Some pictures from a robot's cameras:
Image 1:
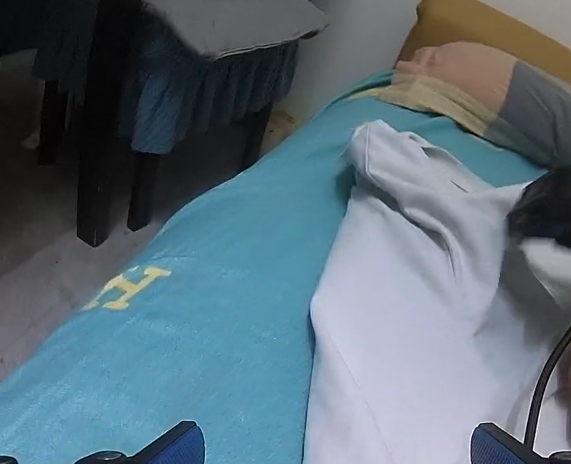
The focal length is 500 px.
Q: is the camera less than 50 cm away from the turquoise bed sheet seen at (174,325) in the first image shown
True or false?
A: True
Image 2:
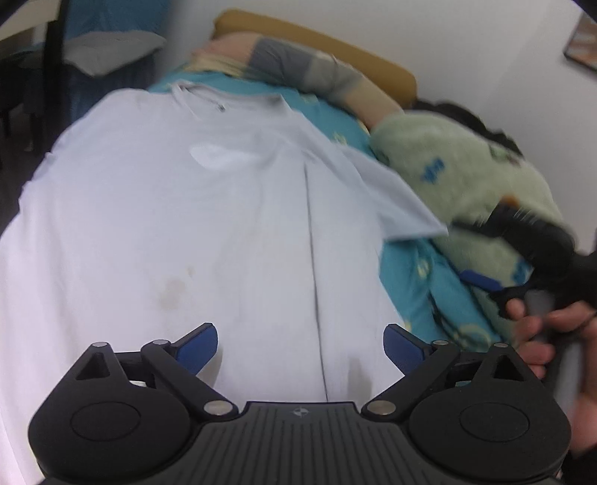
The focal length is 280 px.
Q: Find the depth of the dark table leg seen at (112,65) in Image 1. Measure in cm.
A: Approx. 68.8 cm
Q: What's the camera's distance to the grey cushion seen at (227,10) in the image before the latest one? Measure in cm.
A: Approx. 74.8 cm
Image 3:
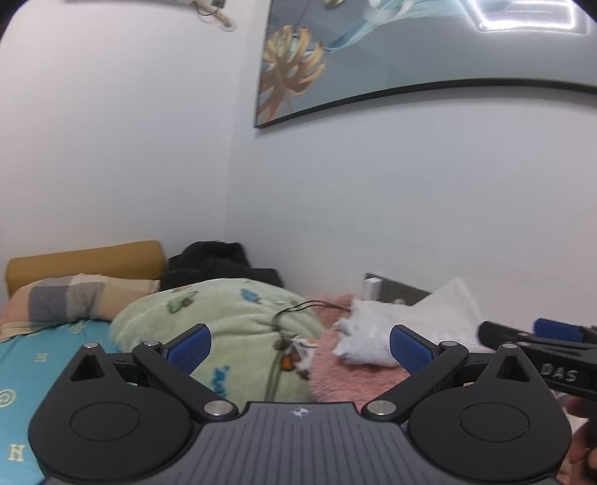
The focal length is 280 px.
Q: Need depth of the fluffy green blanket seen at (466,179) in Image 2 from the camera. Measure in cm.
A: Approx. 38.1 cm
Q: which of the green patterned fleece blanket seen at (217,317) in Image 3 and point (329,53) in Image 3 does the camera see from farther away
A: Point (329,53) in Image 3
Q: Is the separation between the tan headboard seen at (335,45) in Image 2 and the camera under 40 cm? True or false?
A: False
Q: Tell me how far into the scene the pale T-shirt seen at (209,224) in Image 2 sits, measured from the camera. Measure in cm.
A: Approx. 23.2 cm
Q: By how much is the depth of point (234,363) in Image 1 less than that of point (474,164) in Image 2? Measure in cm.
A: 13.7 cm
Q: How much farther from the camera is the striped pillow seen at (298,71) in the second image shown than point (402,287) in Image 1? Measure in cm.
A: 32.6 cm
